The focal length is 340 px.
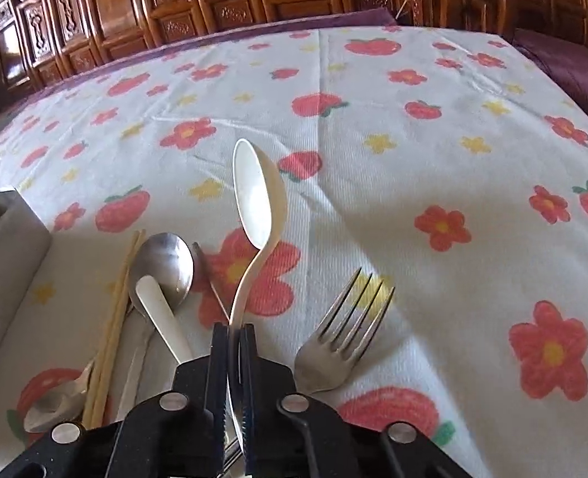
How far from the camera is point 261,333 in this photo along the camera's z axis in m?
0.163

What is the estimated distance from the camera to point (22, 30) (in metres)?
1.018

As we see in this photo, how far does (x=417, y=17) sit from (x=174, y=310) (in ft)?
2.989

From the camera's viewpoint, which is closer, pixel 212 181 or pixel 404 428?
pixel 404 428

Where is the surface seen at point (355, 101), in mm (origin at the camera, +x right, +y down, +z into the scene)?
(61, -129, 305)

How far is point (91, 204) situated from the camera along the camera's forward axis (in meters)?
0.258

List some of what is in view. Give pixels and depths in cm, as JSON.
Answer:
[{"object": "white spoon", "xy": [256, 203], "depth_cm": 17.1}, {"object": "smaller steel spoon", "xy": [57, 404], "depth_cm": 13.6}, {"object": "steel fork", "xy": [341, 331], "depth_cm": 15.8}, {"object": "white handle", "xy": [163, 315], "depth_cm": 16.3}]

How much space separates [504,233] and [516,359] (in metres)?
0.080

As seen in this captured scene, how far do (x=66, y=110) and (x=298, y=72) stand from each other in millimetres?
408

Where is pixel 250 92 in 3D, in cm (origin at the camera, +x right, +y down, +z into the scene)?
(-4.2, -16.0, 34.9)

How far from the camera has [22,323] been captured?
18.1 cm

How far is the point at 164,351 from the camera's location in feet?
0.527

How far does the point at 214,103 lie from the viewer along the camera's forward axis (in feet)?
1.128

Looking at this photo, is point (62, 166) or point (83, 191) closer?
point (83, 191)

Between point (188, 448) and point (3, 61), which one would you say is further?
point (3, 61)

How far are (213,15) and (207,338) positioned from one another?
1.209m

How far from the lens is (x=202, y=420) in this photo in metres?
0.070

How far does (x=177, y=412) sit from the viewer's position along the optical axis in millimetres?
68
